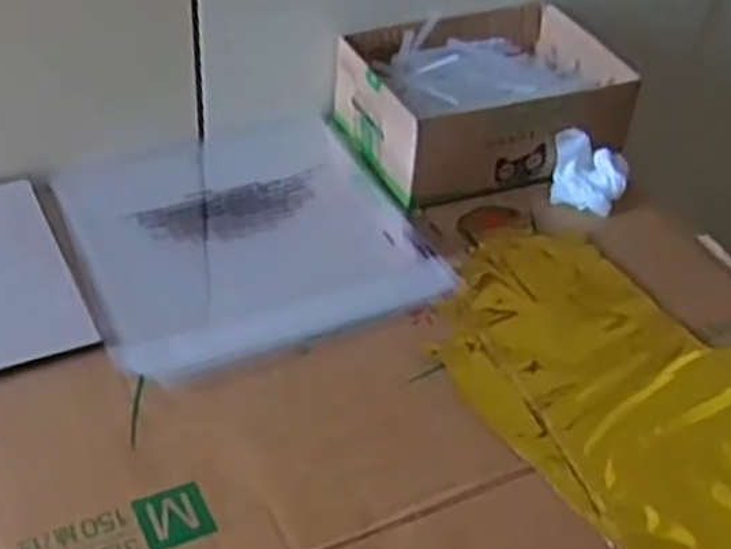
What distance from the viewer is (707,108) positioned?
1.283 m

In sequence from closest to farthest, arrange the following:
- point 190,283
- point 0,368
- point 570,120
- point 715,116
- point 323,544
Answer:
point 323,544 → point 0,368 → point 190,283 → point 570,120 → point 715,116

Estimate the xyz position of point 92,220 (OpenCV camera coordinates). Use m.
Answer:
(-0.177, -0.035, 0.633)

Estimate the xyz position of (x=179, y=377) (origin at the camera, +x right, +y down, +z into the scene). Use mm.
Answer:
(-104, 58, 543)

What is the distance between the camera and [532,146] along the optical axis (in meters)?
0.690

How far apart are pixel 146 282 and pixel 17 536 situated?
0.183 metres

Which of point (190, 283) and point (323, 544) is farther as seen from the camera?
point (190, 283)

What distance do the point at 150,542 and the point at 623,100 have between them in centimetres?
44.8

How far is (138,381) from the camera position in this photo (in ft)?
1.767

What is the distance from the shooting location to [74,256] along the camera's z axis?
60.6 cm

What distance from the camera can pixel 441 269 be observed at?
0.626 meters

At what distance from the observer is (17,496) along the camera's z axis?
478mm

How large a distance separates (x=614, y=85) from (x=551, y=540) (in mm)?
356

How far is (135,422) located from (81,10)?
0.339m

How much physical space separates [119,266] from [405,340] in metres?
0.183

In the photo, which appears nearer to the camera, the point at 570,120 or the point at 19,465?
the point at 19,465

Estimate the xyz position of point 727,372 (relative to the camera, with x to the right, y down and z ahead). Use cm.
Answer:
(21.4, 5.8, 57.5)

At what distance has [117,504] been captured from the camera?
1.571 ft

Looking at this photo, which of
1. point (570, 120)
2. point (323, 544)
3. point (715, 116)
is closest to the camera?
point (323, 544)

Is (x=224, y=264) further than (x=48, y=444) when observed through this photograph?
Yes

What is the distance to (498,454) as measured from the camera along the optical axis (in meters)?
0.512

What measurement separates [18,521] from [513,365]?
0.281 meters

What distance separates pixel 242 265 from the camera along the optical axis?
61.6 cm
